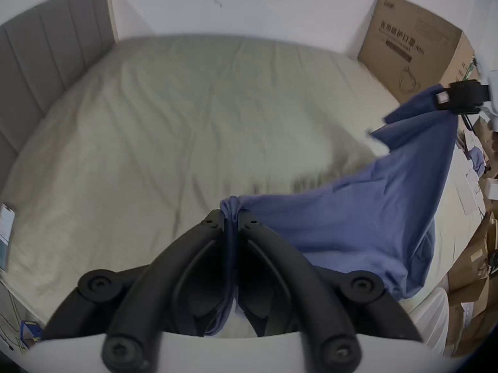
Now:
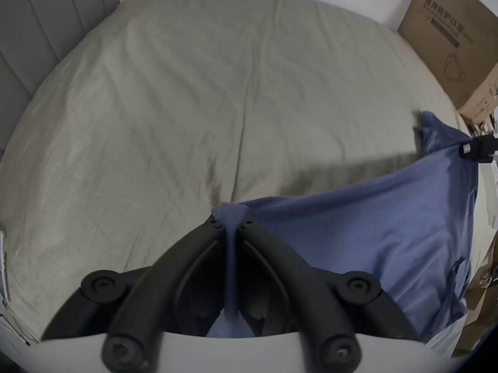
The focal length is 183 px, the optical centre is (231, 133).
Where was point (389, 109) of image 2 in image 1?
[320, 123]
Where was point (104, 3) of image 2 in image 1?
[102, 43]
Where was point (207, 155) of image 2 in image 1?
[172, 155]
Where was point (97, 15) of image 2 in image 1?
[96, 53]
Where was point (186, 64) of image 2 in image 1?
[163, 99]
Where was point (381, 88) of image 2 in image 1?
[315, 108]
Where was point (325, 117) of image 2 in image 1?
[256, 131]
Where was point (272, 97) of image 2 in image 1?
[218, 120]
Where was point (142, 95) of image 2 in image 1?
[133, 119]
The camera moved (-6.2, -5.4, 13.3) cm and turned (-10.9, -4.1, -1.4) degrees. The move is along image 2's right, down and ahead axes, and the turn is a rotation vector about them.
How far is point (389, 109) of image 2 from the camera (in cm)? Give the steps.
In image 1: (320, 123)
Lens distortion: too large to triangulate
Estimated depth ~ 29.1 cm
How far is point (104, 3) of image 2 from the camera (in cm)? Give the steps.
In image 1: (102, 43)
Lens distortion: too large to triangulate
Estimated depth ~ 50.3 cm
